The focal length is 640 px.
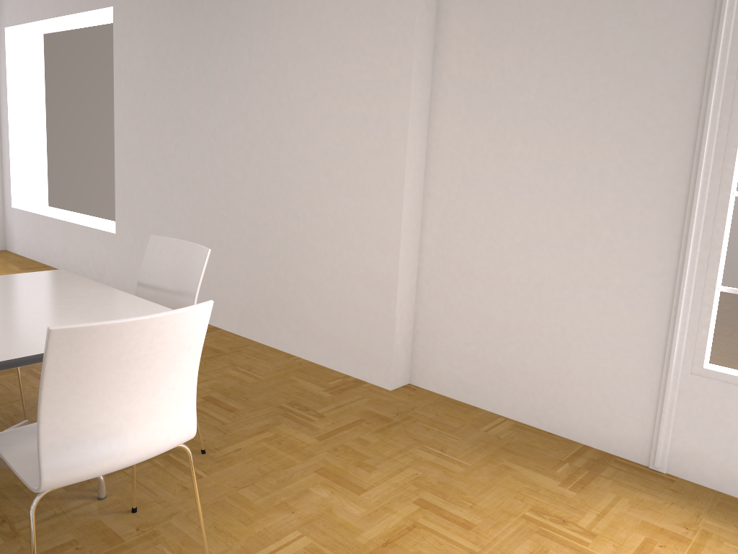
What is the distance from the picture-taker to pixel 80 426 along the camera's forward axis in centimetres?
170

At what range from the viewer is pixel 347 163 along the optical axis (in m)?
3.83

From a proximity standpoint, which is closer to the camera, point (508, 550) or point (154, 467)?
point (508, 550)

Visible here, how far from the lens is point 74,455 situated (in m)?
1.70

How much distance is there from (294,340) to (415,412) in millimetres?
1152

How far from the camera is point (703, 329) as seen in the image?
280 cm

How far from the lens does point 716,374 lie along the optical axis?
279cm

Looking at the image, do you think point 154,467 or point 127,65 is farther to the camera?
point 127,65

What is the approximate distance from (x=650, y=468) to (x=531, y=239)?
48.0 inches

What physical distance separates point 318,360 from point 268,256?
802 mm

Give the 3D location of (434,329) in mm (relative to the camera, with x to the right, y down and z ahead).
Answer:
(387, 385, 3746)

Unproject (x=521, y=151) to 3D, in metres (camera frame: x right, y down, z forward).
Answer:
(0.78, -0.58, 3.28)

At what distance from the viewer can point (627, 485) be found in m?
2.82

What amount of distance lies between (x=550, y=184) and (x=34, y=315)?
2.37m

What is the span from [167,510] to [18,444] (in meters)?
0.73

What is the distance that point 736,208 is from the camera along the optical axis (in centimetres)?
271

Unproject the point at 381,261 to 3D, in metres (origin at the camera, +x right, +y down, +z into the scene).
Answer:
(0.07, -0.01, 3.73)

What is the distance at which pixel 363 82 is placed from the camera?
3.69 meters

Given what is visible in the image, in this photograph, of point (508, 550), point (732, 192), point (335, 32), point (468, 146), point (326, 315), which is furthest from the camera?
point (326, 315)

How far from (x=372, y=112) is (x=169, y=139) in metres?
2.10

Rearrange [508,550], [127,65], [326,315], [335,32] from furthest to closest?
1. [127,65]
2. [326,315]
3. [335,32]
4. [508,550]

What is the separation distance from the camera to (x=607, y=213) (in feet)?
9.92

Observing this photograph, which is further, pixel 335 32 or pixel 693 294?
pixel 335 32
